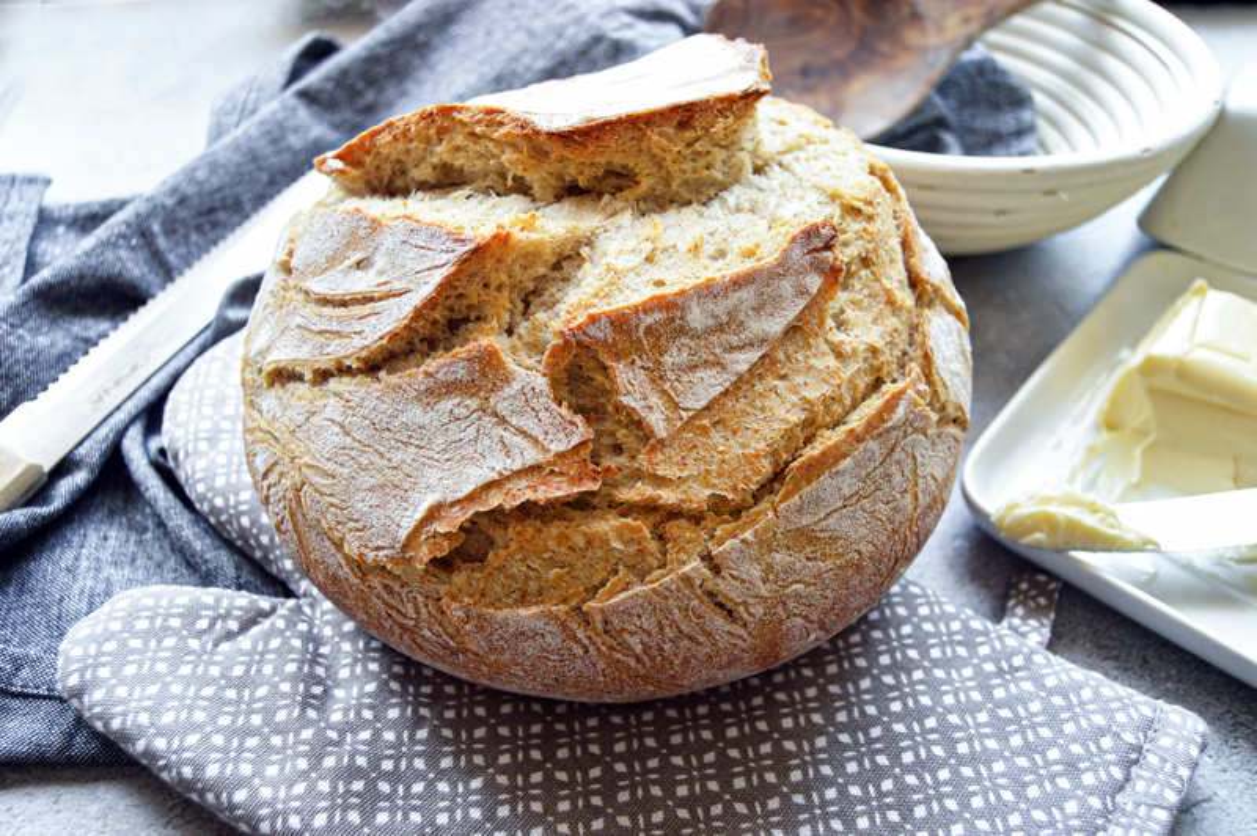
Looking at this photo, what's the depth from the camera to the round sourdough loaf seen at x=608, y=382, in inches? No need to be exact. 12
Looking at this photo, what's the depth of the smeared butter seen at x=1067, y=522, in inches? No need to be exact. 15
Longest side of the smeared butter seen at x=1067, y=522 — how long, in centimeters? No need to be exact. 5
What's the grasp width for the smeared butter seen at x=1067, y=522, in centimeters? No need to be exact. 2
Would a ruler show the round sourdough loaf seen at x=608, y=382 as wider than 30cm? no
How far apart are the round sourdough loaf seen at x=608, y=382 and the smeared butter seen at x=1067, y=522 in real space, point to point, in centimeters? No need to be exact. 17
